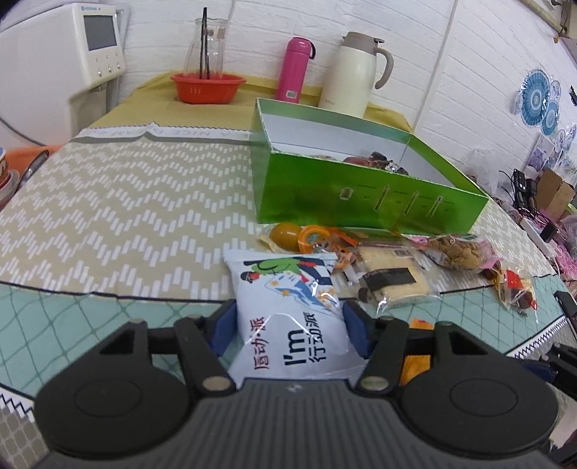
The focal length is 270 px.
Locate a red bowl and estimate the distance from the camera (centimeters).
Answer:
(205, 86), 48.5 centimeters

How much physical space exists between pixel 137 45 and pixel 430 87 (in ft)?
3.02

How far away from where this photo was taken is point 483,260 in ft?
0.71

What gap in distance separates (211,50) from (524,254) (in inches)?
29.78

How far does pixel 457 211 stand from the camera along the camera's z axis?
0.28 meters

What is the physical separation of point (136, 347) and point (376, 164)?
1.126ft

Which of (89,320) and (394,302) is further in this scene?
(394,302)

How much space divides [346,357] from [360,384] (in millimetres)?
74

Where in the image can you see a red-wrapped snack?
[516,288]

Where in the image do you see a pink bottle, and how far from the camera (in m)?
[295, 68], 0.586 m

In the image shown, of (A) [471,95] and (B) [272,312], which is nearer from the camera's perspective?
(B) [272,312]

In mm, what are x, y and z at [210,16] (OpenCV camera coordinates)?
(-229, -588, 495)

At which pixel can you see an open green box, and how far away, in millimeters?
(360, 170), 218 millimeters

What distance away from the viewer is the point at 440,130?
848 millimetres

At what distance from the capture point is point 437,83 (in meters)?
0.72

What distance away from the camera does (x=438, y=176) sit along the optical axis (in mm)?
365

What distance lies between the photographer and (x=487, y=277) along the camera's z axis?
26.0 centimetres

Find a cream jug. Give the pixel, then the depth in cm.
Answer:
(356, 71), 57.9 cm

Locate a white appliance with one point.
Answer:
(65, 53)

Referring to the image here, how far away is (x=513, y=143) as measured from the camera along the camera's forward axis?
3.045ft

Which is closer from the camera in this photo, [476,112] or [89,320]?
[89,320]

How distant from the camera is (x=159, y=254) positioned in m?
0.18

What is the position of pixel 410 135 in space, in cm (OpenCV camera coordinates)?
(20.2, -18.6, 42.4)
